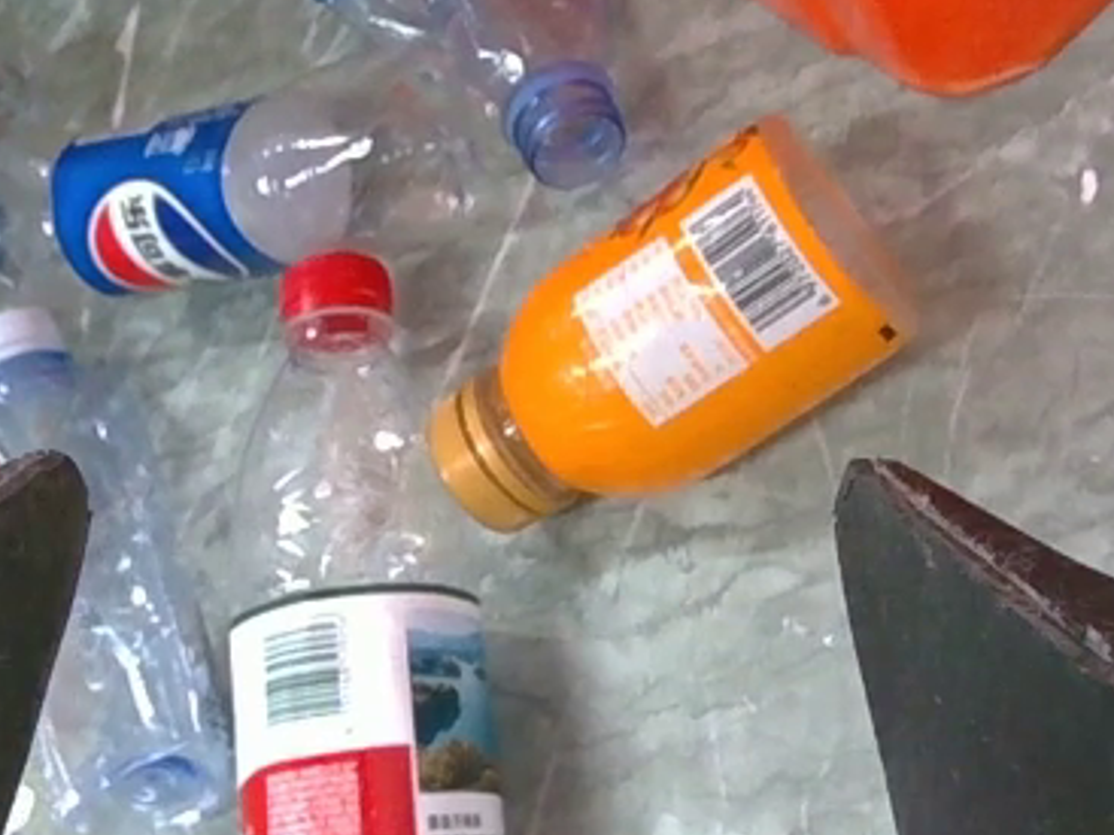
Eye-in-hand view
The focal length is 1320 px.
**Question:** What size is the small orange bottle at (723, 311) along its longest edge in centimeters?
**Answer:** Approximately 12.0 centimeters

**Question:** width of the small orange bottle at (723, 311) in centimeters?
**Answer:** Approximately 6.0 centimeters

